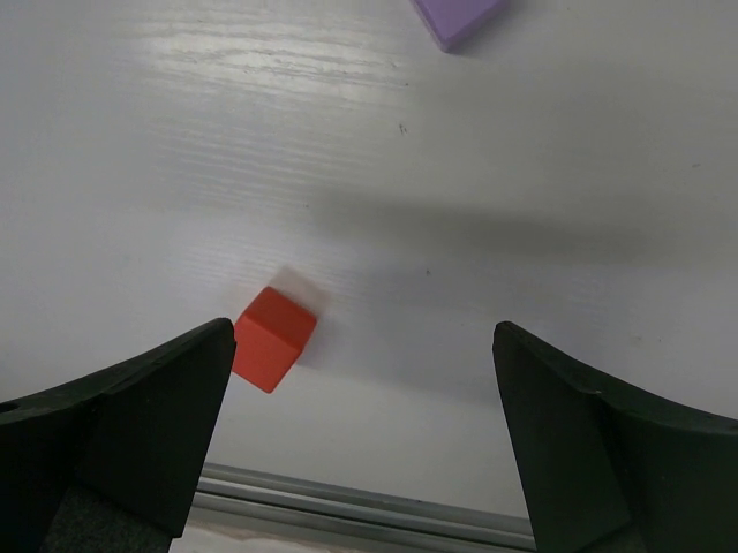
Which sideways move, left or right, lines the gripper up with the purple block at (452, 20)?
Right
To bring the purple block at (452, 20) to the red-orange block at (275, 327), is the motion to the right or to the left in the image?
Left
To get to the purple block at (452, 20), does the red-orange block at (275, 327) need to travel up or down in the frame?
Up
